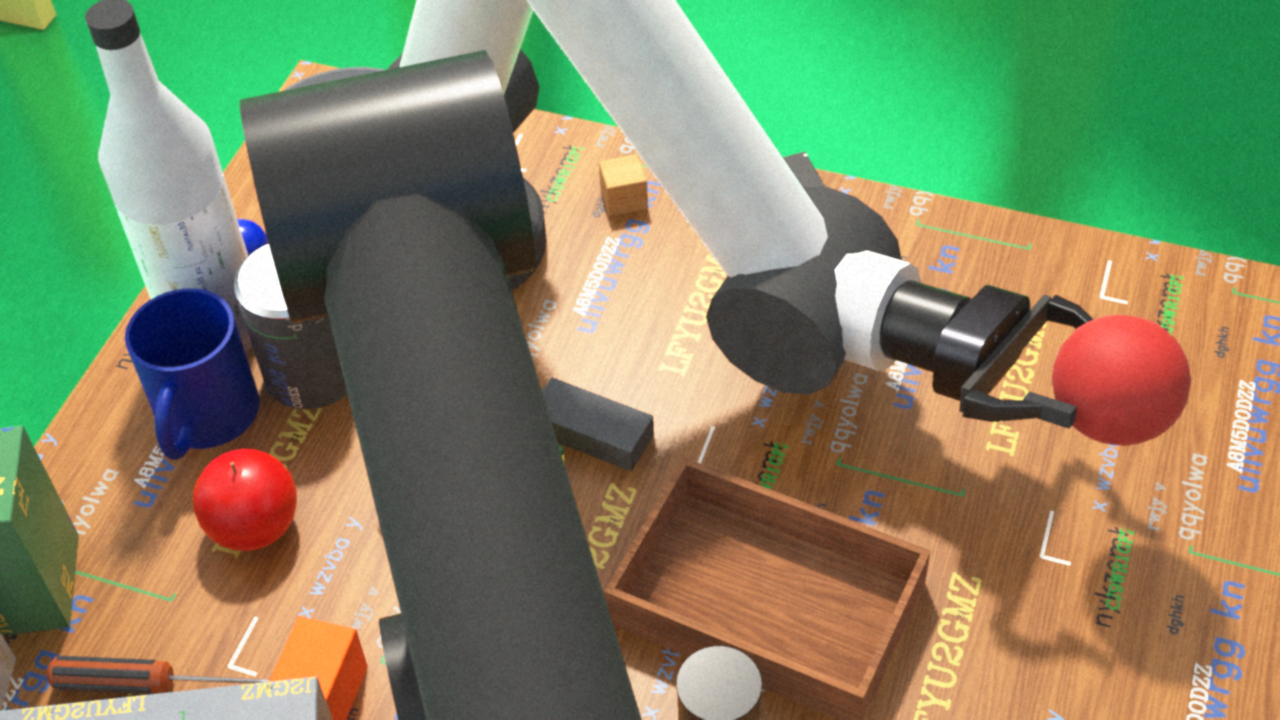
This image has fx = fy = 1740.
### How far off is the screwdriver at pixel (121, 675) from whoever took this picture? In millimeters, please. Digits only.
1108

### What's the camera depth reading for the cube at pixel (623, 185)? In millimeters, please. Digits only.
1357

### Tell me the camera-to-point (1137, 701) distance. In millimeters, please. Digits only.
1096

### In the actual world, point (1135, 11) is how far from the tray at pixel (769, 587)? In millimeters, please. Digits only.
1557

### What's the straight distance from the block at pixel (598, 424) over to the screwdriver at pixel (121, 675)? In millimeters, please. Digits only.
357

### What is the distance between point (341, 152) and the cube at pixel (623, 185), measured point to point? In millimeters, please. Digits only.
683

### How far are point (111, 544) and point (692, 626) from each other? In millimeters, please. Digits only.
412

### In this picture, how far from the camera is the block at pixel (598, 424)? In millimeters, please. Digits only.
1220

